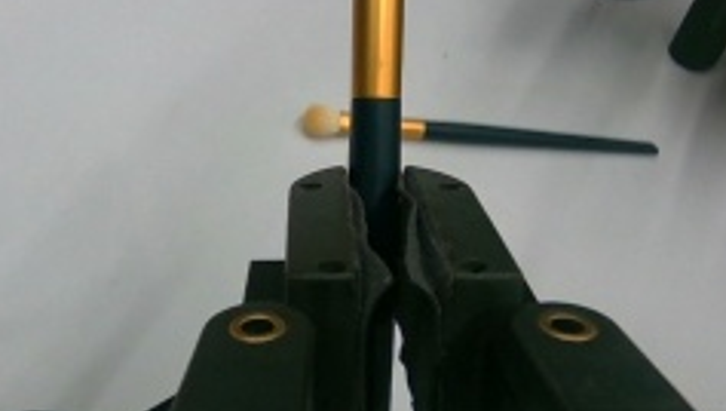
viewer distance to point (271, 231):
23.4cm.
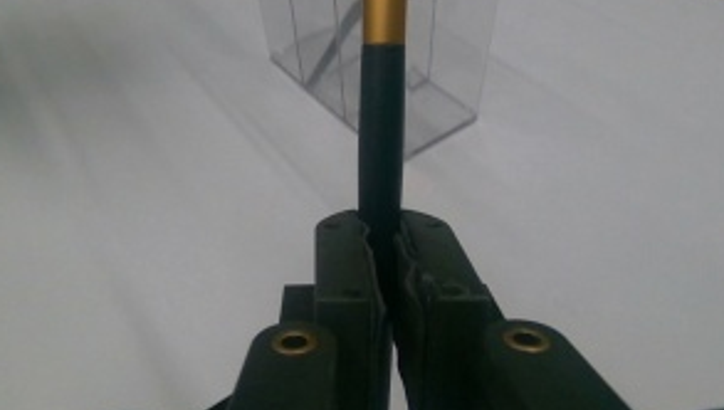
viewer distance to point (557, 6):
36.1cm.
